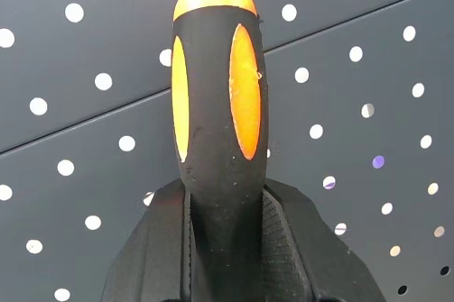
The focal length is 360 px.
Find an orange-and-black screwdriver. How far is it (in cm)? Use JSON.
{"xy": [216, 119], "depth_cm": 7.9}
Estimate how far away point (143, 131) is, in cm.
12.8
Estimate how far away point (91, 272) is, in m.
0.137
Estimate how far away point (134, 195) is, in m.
0.132
